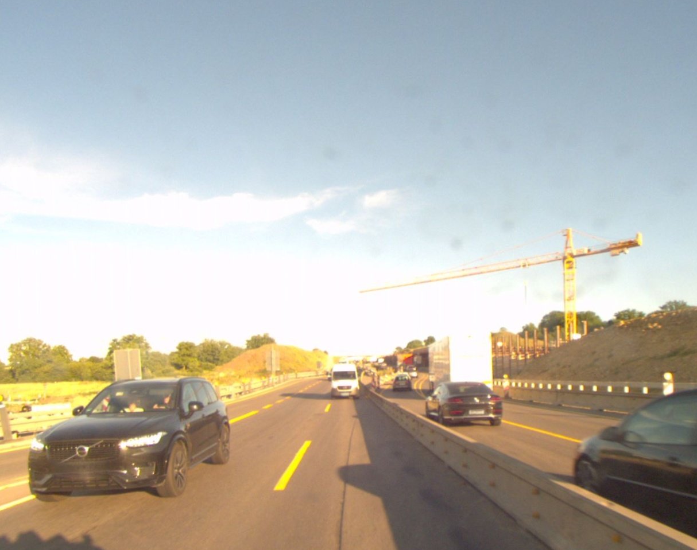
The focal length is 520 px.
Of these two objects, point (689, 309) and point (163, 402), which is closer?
point (163, 402)

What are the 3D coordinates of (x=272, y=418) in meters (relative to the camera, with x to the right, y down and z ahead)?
(-3.39, 6.33, 22.31)

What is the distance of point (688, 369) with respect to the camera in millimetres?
24910

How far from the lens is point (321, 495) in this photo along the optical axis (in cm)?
724

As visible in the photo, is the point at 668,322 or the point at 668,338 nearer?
the point at 668,338

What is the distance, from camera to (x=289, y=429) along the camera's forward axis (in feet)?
57.1

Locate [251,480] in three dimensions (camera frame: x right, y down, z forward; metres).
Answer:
(-1.71, 3.58, 8.64)

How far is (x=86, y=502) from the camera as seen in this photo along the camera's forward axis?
7.35m

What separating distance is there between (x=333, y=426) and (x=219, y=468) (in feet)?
27.7

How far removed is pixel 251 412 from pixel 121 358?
6.91 m

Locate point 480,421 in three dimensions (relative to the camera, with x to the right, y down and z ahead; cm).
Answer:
(348, 385, 1336)

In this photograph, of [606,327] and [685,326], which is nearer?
[685,326]

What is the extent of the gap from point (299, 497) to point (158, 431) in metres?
2.23

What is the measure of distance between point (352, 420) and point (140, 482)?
1381 centimetres

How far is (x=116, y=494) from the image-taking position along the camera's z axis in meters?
6.24

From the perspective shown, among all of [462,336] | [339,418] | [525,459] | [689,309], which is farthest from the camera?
[689,309]

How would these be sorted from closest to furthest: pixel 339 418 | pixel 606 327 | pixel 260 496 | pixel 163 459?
pixel 163 459 < pixel 260 496 < pixel 339 418 < pixel 606 327

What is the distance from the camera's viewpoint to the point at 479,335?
99.0 feet

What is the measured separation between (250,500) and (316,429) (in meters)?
10.2

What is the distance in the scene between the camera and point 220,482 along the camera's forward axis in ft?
27.9

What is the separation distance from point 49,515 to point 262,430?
35.7 ft

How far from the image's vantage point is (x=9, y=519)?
636 centimetres

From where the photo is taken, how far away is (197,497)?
747cm
